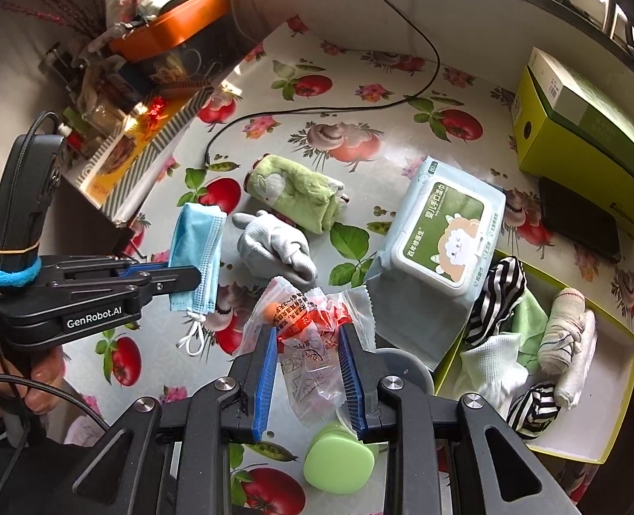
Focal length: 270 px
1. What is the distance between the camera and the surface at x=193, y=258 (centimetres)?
19 cm
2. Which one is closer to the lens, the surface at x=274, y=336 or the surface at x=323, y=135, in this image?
the surface at x=274, y=336
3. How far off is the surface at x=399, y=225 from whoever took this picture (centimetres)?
21 cm
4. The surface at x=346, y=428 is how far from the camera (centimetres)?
16 cm
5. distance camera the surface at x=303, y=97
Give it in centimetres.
38 cm
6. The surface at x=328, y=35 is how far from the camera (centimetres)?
40 cm
